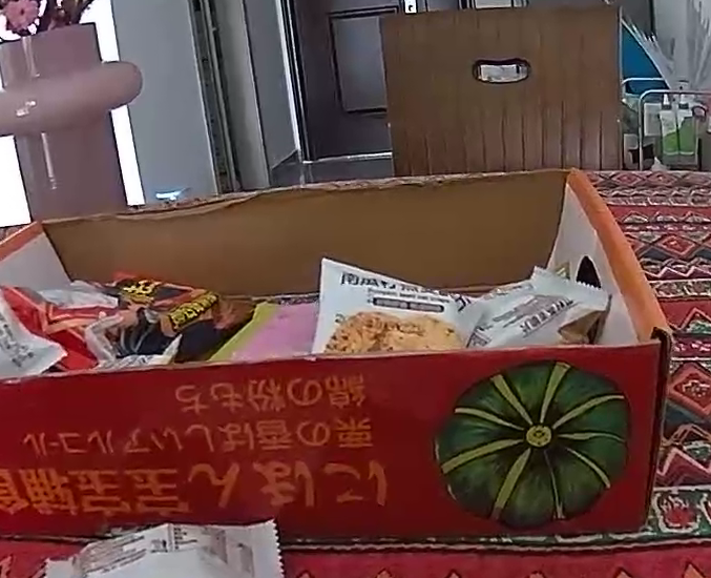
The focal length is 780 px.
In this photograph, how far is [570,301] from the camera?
0.282 metres

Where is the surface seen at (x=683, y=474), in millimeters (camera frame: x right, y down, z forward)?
(119, 64, 259)

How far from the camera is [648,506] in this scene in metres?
0.229

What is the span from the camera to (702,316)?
388 millimetres

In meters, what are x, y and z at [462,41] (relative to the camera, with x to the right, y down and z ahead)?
(0.172, -0.415, 1.247)

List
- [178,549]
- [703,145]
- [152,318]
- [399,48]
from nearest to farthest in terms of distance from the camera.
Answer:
[178,549], [152,318], [399,48], [703,145]

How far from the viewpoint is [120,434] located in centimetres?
24.1

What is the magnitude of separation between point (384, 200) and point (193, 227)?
0.114 metres

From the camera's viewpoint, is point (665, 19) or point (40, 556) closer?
point (40, 556)

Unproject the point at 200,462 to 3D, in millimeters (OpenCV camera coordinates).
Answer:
(-50, 55, 242)

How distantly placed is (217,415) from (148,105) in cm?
304.8

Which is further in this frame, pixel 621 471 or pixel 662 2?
pixel 662 2

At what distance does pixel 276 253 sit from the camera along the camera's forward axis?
455 millimetres

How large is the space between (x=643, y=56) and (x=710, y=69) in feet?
0.784

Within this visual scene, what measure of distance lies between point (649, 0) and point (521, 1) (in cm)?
51.3

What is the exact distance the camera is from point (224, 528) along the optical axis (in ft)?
0.777

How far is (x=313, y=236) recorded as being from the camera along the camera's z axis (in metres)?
0.447

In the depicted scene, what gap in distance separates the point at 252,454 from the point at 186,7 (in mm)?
3610

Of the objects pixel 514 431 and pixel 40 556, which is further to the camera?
pixel 40 556

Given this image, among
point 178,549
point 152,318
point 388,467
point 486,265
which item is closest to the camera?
point 178,549

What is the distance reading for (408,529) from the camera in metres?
0.243

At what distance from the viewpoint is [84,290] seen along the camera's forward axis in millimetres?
370

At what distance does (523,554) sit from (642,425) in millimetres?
56
